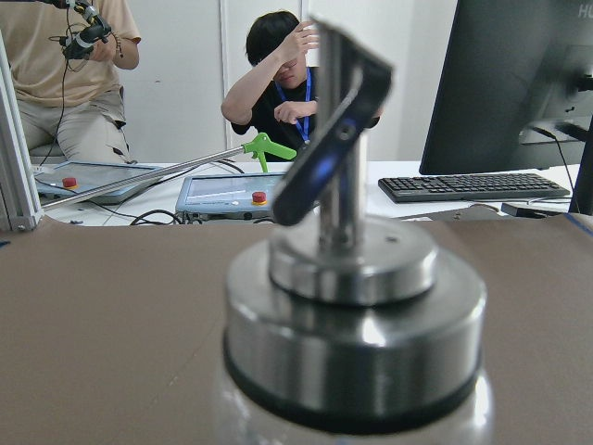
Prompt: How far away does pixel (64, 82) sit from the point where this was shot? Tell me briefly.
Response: Pixel (64, 82) lies at roughly 1515 millimetres from the camera.

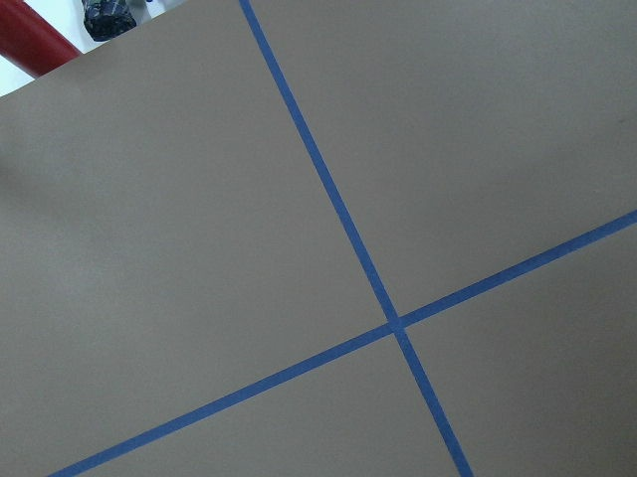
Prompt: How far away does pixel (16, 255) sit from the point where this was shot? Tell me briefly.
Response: Pixel (16, 255) lies at roughly 472 millimetres from the camera.

